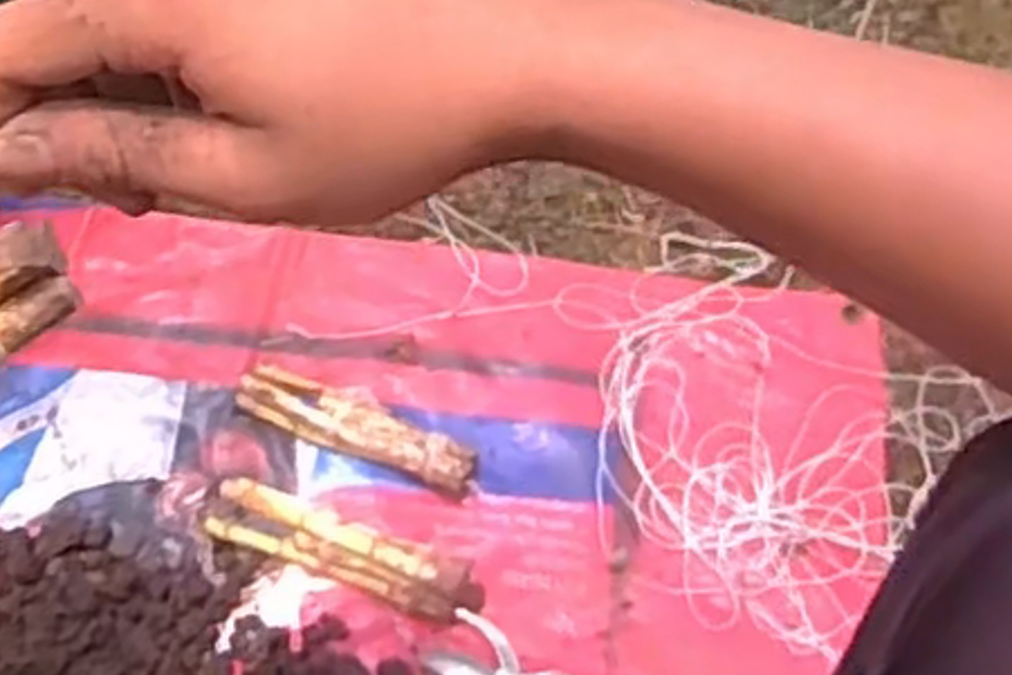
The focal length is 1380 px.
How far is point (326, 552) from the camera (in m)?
0.73
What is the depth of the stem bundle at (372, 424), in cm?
79.1
